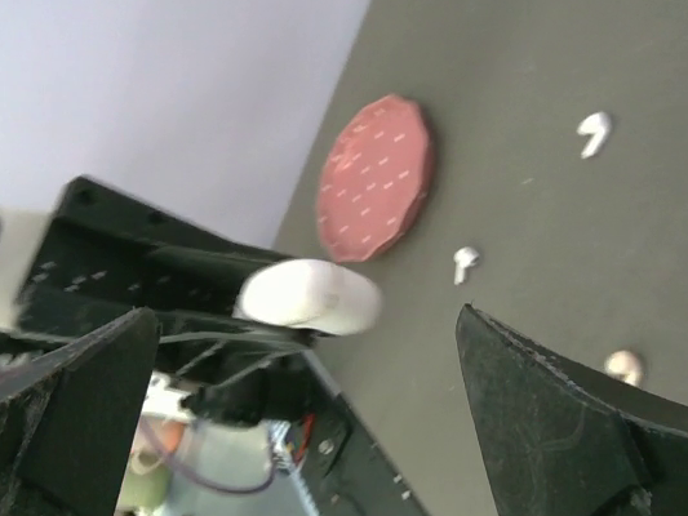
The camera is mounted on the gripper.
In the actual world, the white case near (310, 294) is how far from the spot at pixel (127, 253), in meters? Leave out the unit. 0.106
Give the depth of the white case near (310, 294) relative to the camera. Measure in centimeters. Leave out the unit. 18.3
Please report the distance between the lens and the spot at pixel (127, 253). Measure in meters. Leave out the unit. 0.235
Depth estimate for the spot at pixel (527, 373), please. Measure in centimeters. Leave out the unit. 10.3
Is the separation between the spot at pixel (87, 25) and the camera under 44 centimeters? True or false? false
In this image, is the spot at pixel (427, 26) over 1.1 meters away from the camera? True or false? false
